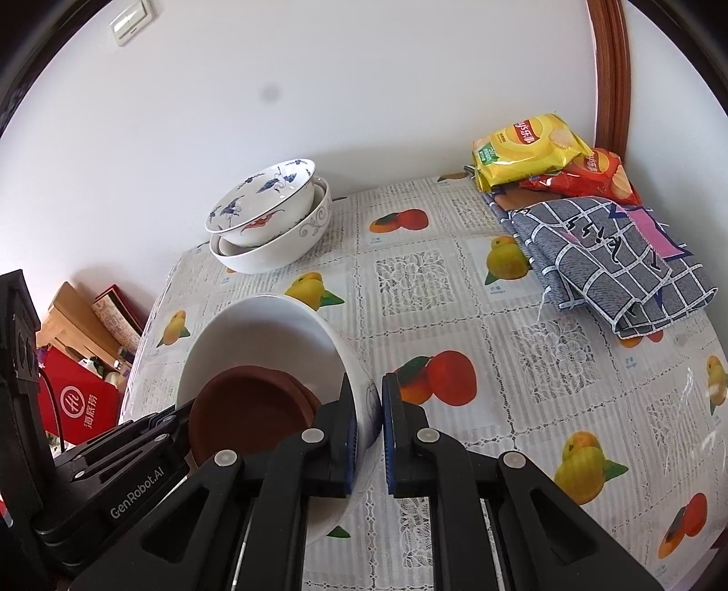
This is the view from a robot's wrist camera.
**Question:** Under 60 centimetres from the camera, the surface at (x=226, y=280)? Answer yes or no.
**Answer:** Yes

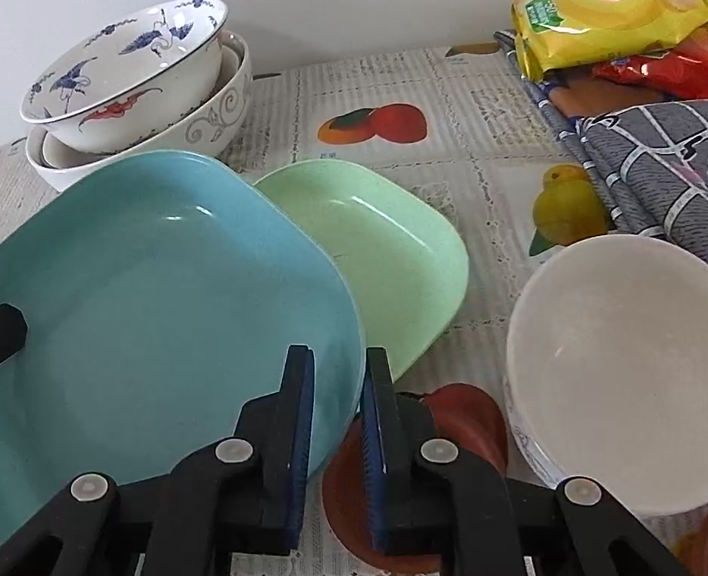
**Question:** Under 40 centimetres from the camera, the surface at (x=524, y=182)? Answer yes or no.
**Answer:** Yes

